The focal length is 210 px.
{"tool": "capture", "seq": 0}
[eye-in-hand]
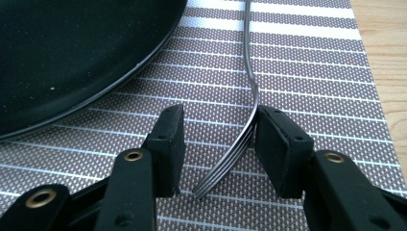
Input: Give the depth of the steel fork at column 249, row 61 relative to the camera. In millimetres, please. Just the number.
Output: 134
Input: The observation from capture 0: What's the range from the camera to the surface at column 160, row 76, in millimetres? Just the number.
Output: 133
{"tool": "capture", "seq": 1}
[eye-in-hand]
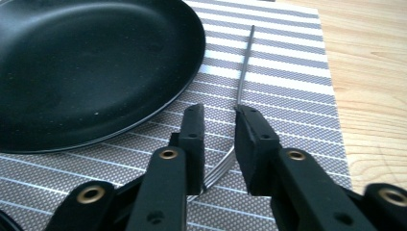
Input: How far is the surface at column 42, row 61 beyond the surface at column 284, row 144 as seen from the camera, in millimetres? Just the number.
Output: 29
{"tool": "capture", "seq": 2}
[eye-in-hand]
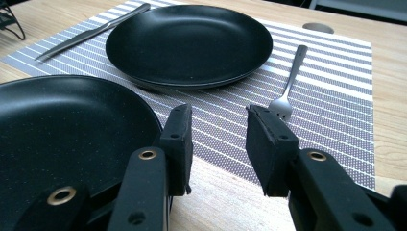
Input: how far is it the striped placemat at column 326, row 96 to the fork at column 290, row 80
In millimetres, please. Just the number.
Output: 43
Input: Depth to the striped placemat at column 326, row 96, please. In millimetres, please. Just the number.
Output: 233
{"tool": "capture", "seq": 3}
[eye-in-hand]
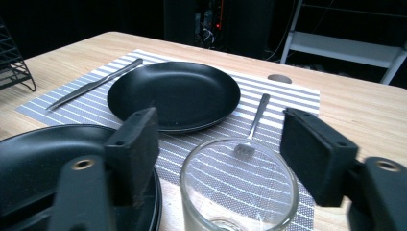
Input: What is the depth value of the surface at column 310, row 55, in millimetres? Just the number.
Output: 1916
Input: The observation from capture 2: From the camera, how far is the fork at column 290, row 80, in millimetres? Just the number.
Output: 244
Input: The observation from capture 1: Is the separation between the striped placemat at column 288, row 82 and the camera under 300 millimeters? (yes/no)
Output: Yes
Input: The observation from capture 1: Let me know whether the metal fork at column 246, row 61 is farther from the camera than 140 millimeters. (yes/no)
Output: Yes
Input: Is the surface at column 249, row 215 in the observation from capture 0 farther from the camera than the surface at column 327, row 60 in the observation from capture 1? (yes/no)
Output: No
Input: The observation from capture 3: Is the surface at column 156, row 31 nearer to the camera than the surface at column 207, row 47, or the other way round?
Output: surface at column 156, row 31
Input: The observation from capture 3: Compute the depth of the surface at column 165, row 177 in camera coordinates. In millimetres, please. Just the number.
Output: 239
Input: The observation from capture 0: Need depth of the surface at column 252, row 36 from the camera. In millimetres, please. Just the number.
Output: 148
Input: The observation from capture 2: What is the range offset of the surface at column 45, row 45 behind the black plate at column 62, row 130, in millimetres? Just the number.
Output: 132
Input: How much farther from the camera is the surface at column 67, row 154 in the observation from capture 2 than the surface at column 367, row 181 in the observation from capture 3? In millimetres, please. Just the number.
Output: 104
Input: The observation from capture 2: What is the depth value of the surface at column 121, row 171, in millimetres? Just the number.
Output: 149
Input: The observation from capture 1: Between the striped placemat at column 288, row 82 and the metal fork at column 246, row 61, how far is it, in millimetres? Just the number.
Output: 44
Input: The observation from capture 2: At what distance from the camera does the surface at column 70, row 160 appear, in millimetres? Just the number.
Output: 159
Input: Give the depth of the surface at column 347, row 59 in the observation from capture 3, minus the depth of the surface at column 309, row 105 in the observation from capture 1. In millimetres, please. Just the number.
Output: 1370
